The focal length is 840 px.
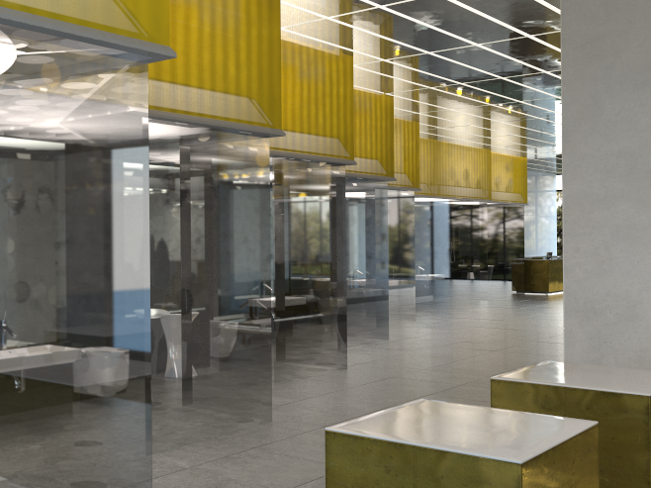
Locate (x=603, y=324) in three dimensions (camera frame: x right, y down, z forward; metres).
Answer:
(3.12, 0.95, 11.27)

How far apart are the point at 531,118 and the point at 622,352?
54.5 feet

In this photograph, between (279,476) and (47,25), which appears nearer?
(47,25)

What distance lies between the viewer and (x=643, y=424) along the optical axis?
8.07m

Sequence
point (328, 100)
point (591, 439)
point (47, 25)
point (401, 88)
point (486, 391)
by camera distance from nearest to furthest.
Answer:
point (47, 25), point (591, 439), point (486, 391), point (328, 100), point (401, 88)

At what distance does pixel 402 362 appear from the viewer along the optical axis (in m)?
17.8

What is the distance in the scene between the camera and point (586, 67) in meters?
11.3

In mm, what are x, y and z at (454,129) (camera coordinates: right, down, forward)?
(3853, -3625, 28784)

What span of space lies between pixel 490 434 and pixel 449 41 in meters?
10.9

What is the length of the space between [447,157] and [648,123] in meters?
21.5

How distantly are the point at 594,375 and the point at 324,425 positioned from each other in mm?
3774

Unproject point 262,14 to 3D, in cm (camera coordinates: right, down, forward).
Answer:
(-82, -302, 1131)

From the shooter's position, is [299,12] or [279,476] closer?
[279,476]

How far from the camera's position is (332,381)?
15183 mm

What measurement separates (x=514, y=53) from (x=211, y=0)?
849cm

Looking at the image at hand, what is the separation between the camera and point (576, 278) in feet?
37.4

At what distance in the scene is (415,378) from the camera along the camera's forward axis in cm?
1584

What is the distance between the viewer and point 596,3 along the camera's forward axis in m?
11.3

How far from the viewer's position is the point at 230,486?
8495 mm

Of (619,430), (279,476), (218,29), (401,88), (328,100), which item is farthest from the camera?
(401,88)

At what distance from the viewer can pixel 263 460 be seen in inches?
377

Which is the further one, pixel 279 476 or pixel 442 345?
pixel 442 345

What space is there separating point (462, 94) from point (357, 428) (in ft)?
54.9
